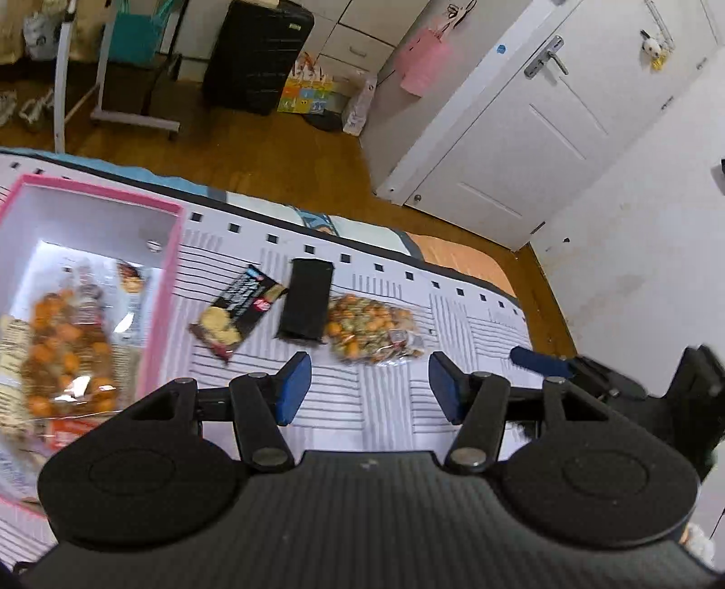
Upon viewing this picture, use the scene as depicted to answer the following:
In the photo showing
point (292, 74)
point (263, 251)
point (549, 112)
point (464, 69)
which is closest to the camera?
point (263, 251)

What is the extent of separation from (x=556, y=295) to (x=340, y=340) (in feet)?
5.414

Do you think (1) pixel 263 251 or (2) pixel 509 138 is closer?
(1) pixel 263 251

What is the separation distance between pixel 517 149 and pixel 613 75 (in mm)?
613

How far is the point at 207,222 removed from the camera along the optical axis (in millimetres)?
411

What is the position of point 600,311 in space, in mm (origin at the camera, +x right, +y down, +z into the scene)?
(1166, 163, 1391)

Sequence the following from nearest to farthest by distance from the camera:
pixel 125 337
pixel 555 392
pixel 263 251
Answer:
pixel 555 392 → pixel 125 337 → pixel 263 251

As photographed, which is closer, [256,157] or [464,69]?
[464,69]

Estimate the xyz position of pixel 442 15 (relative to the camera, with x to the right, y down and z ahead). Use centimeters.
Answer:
(33.4, -116.5, 112.8)

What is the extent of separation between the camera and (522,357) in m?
0.286

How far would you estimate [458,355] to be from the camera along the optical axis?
494 millimetres

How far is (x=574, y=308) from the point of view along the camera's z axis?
153.8cm

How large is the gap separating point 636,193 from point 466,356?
1.507 m

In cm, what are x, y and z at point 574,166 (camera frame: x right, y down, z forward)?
(103.3, -56.2, 138.9)

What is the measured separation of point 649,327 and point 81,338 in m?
1.793

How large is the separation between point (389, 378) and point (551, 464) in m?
0.373

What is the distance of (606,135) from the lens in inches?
47.81

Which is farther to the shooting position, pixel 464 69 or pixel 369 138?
pixel 369 138

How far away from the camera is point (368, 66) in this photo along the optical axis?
1507 mm

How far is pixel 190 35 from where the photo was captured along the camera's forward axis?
1051mm

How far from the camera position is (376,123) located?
60.96 inches

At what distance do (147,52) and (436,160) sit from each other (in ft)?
4.335

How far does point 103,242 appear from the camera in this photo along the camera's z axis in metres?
0.290
